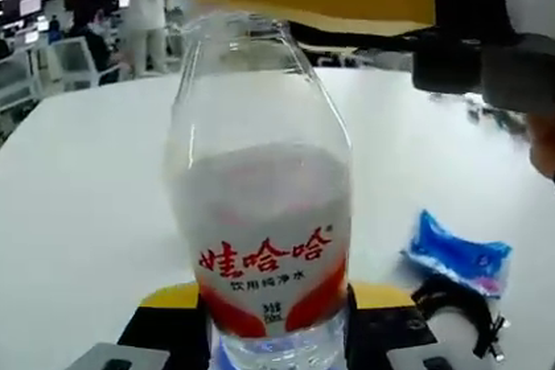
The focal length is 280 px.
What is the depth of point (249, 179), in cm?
6.6
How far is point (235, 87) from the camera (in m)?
0.068
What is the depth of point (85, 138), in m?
0.513
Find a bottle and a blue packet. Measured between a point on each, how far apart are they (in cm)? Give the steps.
Bottle: at (259, 152), depth ~ 6.6 cm
Blue packet: at (473, 264), depth ~ 24.1 cm
Difference in the image plane ~ 26.1 cm
Depth difference = 24.1 - 6.6 = 17.5 cm
Straight-line distance = sqrt(difference in the image plane**2 + depth difference**2) = sqrt(26.1**2 + 17.5**2) = 31.4 cm
